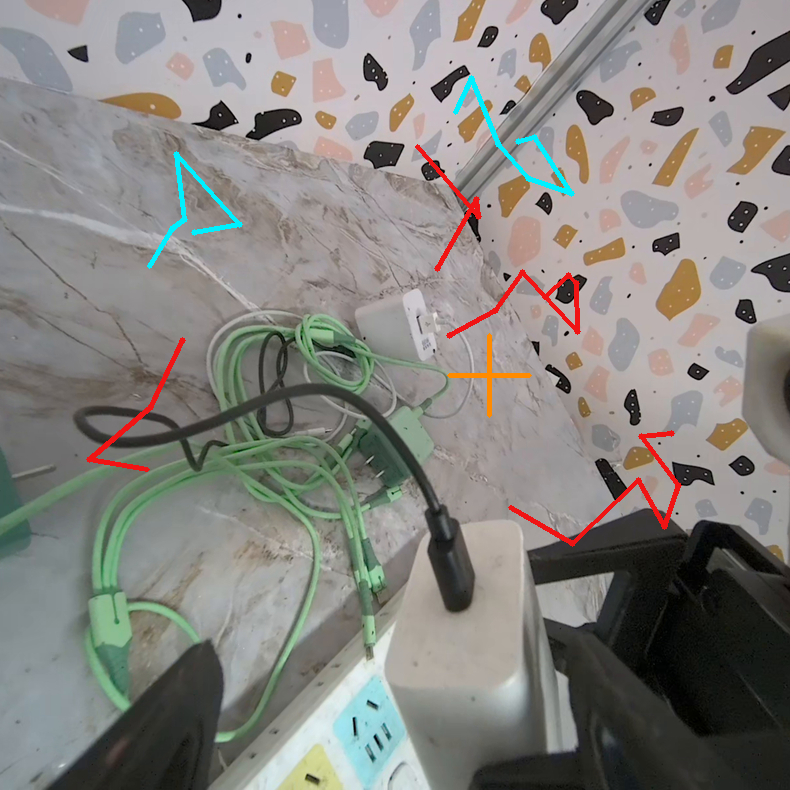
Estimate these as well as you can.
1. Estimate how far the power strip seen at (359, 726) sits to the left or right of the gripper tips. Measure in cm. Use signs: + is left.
+1.8
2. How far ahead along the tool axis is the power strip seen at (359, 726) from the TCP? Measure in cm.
6.7
